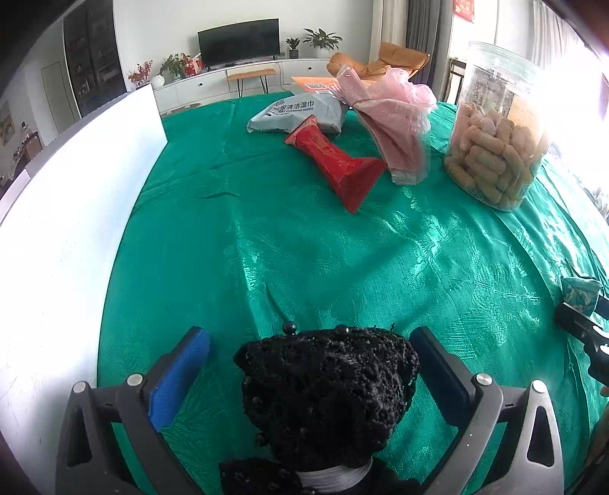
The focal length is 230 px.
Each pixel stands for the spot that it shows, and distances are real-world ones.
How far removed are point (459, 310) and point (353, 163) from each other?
0.405 ft

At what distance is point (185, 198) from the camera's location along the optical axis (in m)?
0.170

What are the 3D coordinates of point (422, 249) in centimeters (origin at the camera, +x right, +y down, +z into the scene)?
(7.3, -0.8, 13.8)

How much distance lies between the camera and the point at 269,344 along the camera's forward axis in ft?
0.268

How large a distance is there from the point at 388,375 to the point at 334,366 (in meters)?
0.020

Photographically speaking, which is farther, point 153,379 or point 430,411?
point 430,411

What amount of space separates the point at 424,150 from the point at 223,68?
2666 millimetres

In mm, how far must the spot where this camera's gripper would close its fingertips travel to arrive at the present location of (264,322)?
29

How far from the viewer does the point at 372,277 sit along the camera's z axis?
126mm

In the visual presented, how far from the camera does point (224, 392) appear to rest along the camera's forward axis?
0.296 ft

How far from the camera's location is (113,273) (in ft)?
0.414

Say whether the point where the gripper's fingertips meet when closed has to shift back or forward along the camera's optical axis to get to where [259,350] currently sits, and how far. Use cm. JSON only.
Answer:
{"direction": "back", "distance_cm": 5.0}

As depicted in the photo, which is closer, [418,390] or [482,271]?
[418,390]

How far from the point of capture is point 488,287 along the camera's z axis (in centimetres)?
12.0

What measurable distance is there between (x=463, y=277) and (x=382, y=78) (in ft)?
0.802

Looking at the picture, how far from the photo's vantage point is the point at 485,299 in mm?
116

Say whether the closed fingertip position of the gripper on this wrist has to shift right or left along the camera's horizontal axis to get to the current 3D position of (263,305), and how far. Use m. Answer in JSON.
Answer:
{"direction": "left", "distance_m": 0.022}

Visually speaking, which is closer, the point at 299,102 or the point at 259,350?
the point at 259,350

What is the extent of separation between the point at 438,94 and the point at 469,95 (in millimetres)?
2505

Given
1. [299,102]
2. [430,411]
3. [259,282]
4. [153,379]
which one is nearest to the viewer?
[153,379]

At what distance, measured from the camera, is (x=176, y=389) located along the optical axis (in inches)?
2.73

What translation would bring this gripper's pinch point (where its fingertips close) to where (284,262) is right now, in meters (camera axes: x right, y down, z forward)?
(-0.013, -0.034, 0.001)

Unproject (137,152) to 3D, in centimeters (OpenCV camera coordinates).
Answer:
(-18.2, -11.6, 18.0)

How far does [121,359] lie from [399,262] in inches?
6.84

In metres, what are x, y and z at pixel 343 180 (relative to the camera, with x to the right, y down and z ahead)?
(0.025, -0.056, 0.154)

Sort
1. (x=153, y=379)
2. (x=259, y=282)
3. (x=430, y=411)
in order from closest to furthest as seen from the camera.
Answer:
(x=153, y=379), (x=430, y=411), (x=259, y=282)

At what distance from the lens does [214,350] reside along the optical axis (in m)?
0.102
